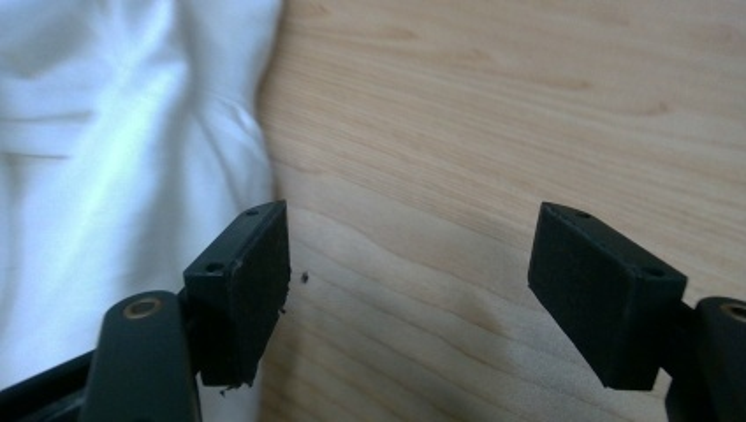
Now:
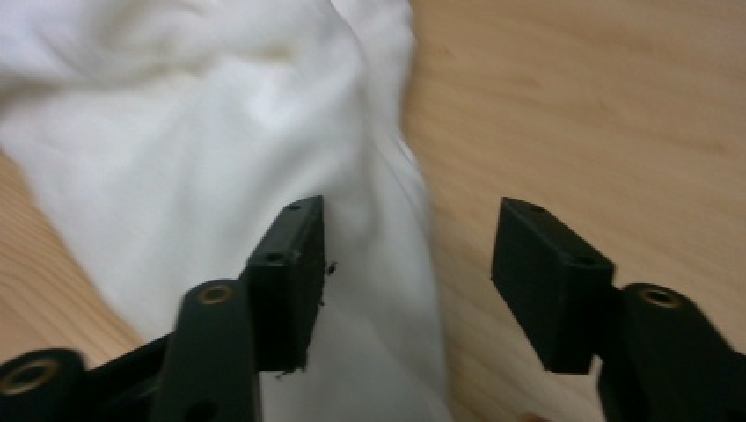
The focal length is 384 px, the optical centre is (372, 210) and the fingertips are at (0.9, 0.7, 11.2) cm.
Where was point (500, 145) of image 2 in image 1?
[372, 98]
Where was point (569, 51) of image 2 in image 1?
[447, 1]
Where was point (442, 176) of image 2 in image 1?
[308, 135]
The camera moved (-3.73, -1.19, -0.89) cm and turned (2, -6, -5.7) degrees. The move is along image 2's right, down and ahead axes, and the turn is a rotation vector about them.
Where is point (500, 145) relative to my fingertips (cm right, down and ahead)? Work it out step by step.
In image 1: (372, 98)
Lens distortion: small
Without the rotation = (372, 98) rotated by (-2, 6, 5.7) degrees = (423, 114)
Parallax in x = 423 − 500 = -77 px
Pixels from centre = 423 − 372 = 51 px
Depth = (focal length × move right − pixels from centre × move ahead) / parallax = (384 × (-3.73) − 51 × (-0.89)) / (-77) = (-1432.32 − (-45.39)) / (-77) = -1386.93 / (-77) = 18.0 cm
Right of the camera = (x − centre x) × depth / focal length = (500 − 372) × 18.0 / 384 = 6.0 cm
Down from the camera = (y − centre y) × depth / focal length = (145 − 210) × 18.0 / 384 = -3.0 cm
Offset = (right, down, depth) − fingertips = (6.0, -3.0, 18.0) − (0.9, 0.7, 11.2) = (5.1, -3.7, 6.8) cm
Between the fingers? no
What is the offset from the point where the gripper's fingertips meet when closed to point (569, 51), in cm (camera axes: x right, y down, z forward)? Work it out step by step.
In image 1: (447, 1)
Lens distortion: small
Without the rotation = (447, 1) rotated by (-2, 6, 5.7) degrees = (508, 23)
Parallax in x = 508 − 569 = -61 px
Pixels from centre = 508 − 372 = 136 px
Depth = (focal length × move right − pixels from centre × move ahead) / parallax = (384 × (-3.73) − 136 × (-0.89)) / (-61) = (-1432.32 − (-121.04)) / (-61) = -1311.28 / (-61) = 21.5 cm
Right of the camera = (x − centre x) × depth / focal length = (569 − 372) × 21.5 / 384 = 11.0 cm
Down from the camera = (y − centre y) × depth / focal length = (51 − 210) × 21.5 / 384 = -8.9 cm
Offset = (right, down, depth) − fingertips = (11.0, -8.9, 21.5) − (0.9, 0.7, 11.2) = (10.1, -9.6, 10.3) cm
Between the fingers? no
